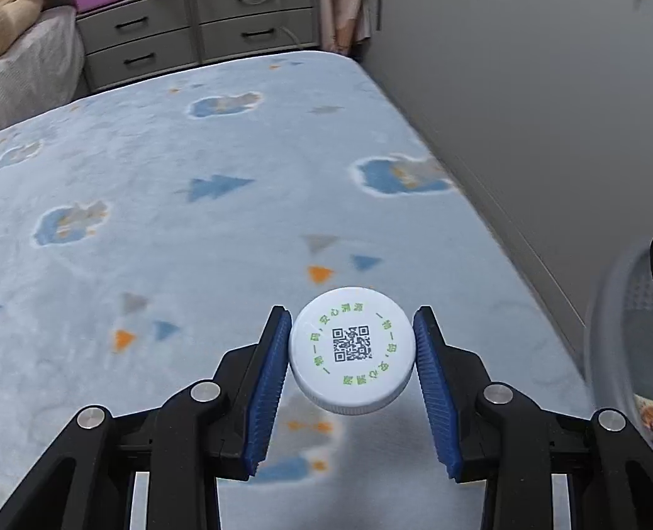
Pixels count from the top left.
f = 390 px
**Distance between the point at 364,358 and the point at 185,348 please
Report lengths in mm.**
139

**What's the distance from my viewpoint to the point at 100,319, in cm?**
22.4

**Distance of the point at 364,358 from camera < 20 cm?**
yes

